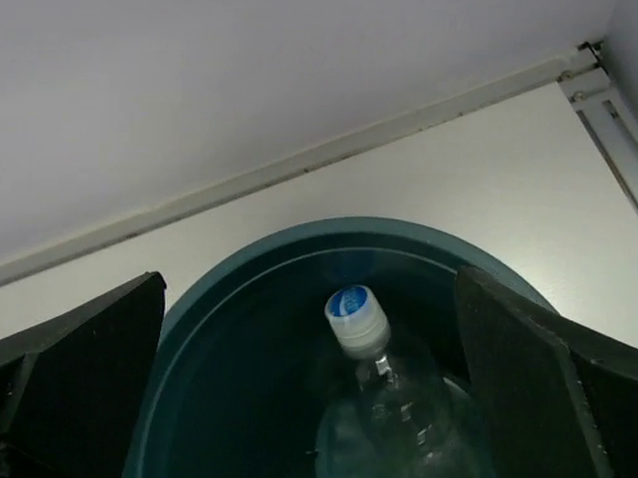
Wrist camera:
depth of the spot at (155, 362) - 254 mm
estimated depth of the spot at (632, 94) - 524 mm
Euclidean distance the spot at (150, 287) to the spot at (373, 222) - 133 mm
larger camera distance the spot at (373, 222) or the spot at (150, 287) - the spot at (373, 222)
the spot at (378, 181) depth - 543 mm
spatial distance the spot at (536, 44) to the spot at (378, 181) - 224 mm
